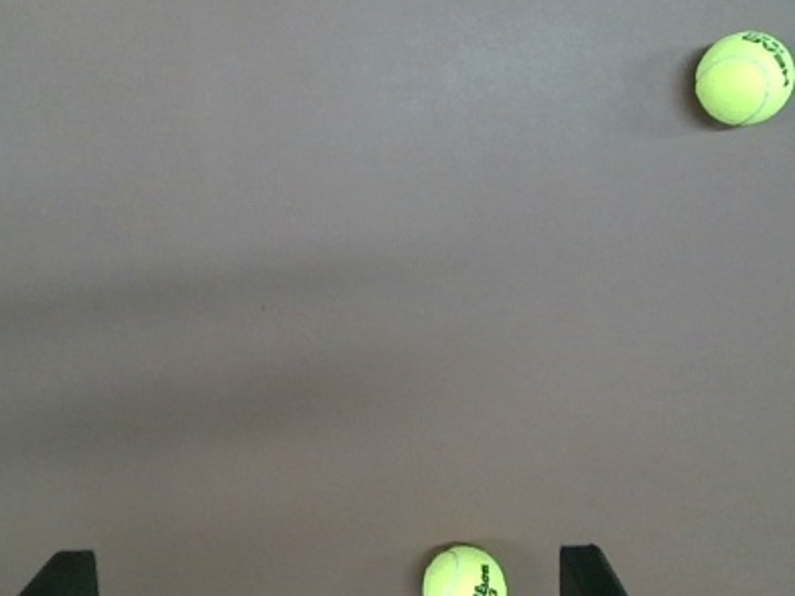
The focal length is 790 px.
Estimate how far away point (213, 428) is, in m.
0.653
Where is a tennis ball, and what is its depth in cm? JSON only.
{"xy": [745, 71], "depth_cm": 54.5}
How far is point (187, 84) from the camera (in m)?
0.608
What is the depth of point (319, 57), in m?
0.604
